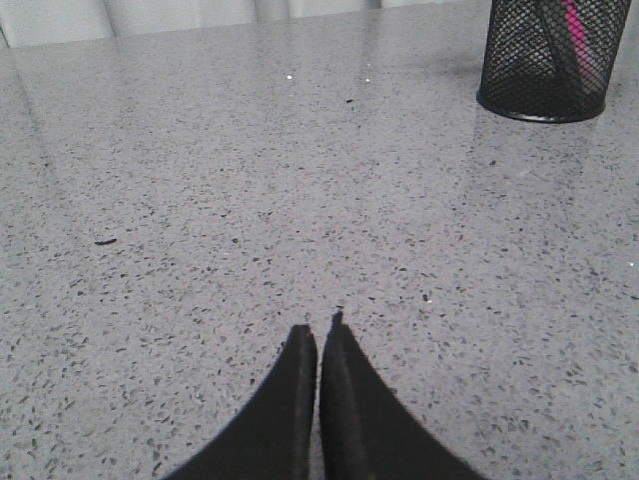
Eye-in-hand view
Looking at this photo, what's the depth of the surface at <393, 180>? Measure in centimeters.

Approximately 26.3 cm.

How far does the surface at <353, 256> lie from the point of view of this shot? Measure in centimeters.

Approximately 21.2 cm.

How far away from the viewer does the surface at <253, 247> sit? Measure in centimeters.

Approximately 22.2 cm.

